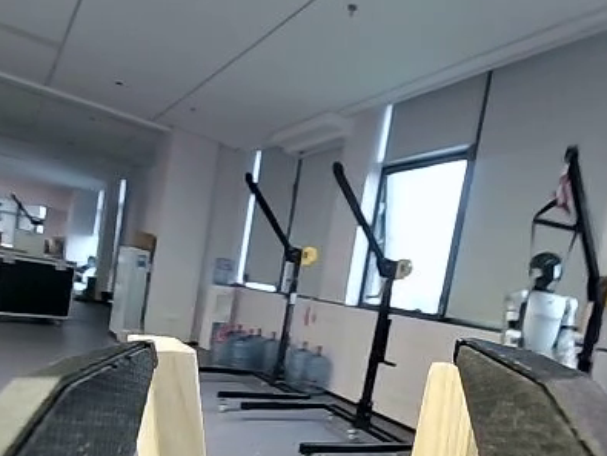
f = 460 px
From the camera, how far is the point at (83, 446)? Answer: 69 mm
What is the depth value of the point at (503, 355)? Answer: 77 mm
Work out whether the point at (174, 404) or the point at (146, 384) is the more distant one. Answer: the point at (174, 404)
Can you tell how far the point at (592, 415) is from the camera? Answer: 58 mm
